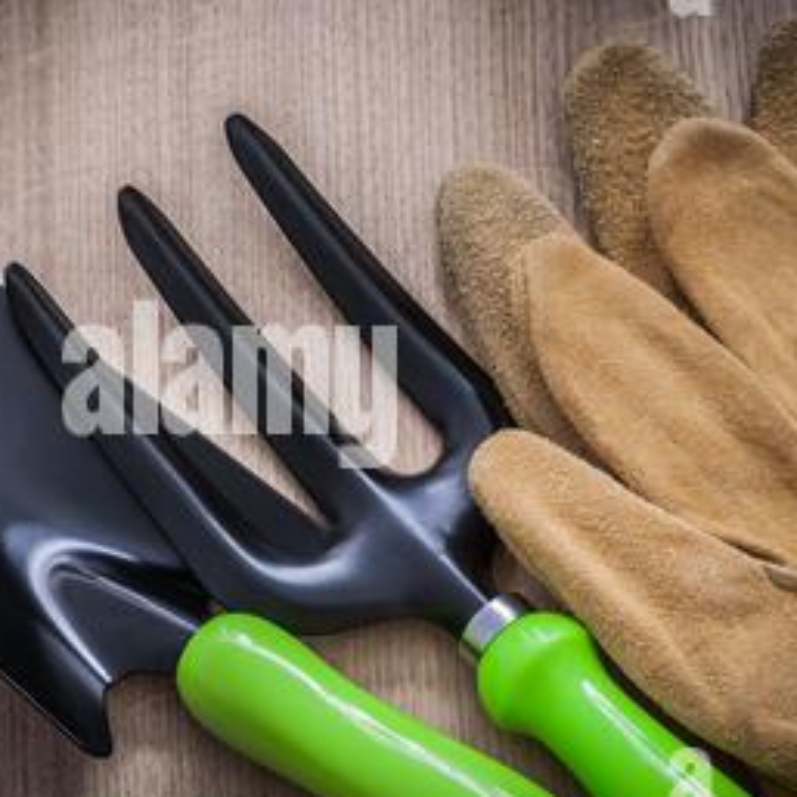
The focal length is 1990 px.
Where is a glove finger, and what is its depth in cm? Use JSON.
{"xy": [783, 286], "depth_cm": 48.0}
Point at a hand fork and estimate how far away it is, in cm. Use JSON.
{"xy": [376, 510], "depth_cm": 47.5}
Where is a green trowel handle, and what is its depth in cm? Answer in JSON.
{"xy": [355, 742], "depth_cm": 44.8}
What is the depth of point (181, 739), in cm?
47.7
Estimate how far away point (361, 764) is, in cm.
44.7
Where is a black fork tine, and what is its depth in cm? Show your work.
Location: (175, 469)
Edges: (7, 271), (262, 562)
Size in the image = sqrt((262 - 7)**2 + (562 - 271)**2) = 387 px
Real size ~ 9.3 cm
Distance from the camera = focal length * real size / size in the image = 1990 * 9.3 / 387 = 47.8 cm
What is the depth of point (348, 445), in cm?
48.1
